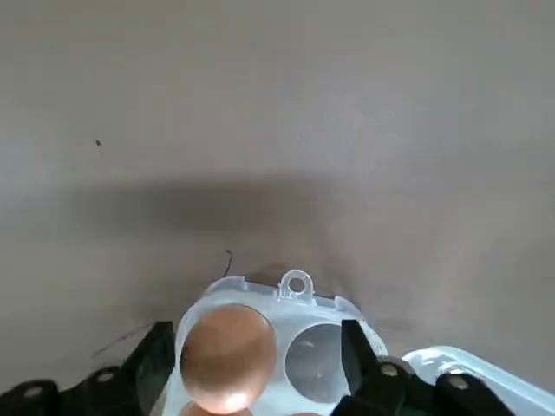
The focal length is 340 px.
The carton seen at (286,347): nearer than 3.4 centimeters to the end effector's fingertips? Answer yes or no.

Yes

